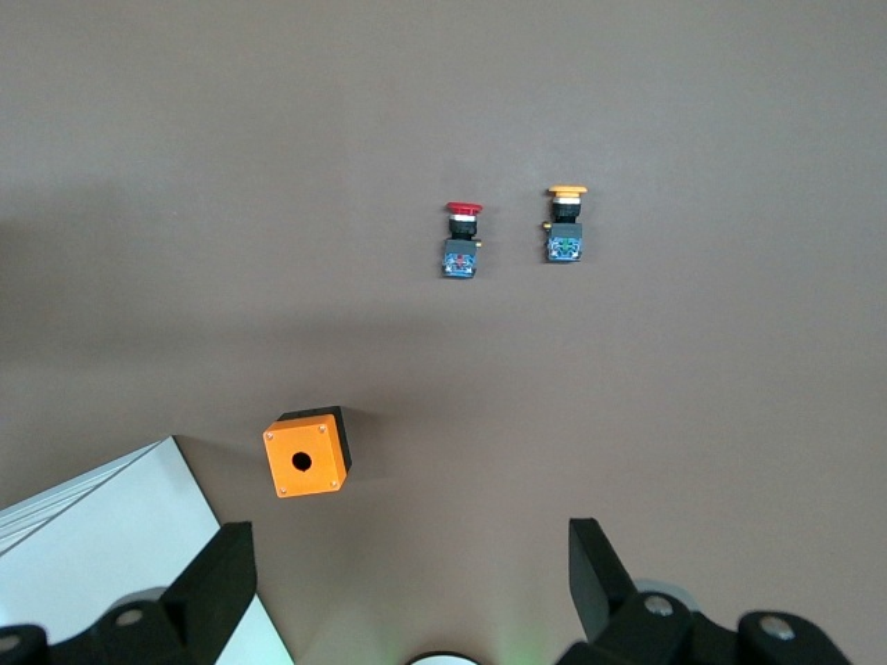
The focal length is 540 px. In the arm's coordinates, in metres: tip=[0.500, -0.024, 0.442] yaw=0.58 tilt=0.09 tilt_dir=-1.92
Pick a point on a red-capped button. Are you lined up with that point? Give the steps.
Red-capped button: at (458, 207)
Spot straight below the gripper: (461, 320)
Offset right in the image ≈ -0.002 m
Offset up in the image ≈ 0.123 m
Image right, in the arm's axes = (cos(yaw), sin(yaw)) = (cos(0.58), sin(0.58)) = (0.836, 0.548)
Image up, in the arm's axes = (-sin(yaw), cos(yaw)) = (-0.548, 0.836)
Move = offset right × image right + offset up × image up = -0.002 × (0.836, 0.548) + 0.123 × (-0.548, 0.836) = (-0.069, 0.102) m
Target = tip + move = (0.500, -0.024) + (-0.069, 0.102) = (0.431, 0.078) m
Length of the move = √((-0.069)² + 0.102²) = 0.123 m
Lined up (within 0.02 m)? 0.123 ≥ 0.02, so no
